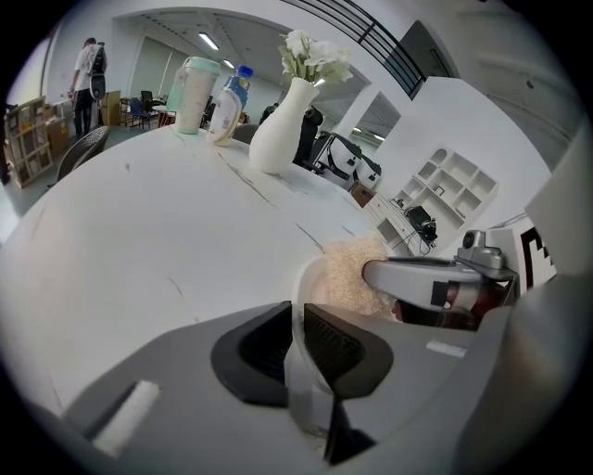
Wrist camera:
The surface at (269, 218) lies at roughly 0.187m from the camera.
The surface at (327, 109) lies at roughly 4.005m from the camera.
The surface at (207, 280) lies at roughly 0.096m from the camera.
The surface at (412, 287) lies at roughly 0.084m from the camera.
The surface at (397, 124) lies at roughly 2.107m from the camera.
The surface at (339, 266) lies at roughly 0.143m from the camera.
